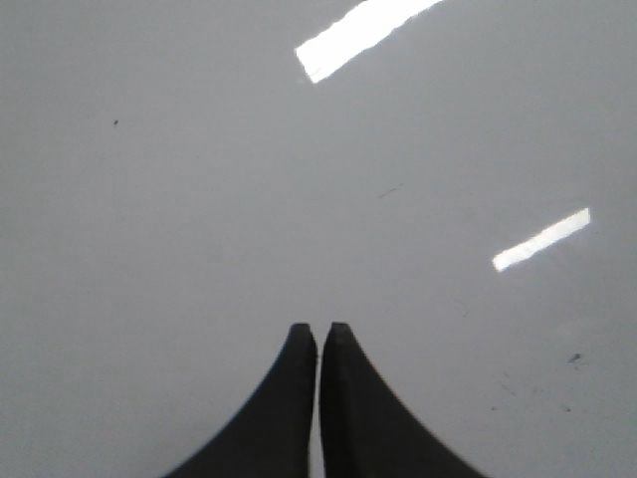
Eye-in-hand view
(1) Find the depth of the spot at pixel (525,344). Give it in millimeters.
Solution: 222 millimeters
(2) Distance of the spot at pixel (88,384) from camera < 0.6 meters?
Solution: Yes
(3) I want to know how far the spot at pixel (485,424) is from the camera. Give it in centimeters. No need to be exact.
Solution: 22 centimeters
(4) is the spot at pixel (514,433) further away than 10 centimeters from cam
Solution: Yes
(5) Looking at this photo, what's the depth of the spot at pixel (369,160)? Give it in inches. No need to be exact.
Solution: 10 inches
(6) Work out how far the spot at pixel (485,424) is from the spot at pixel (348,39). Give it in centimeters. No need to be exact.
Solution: 20 centimeters
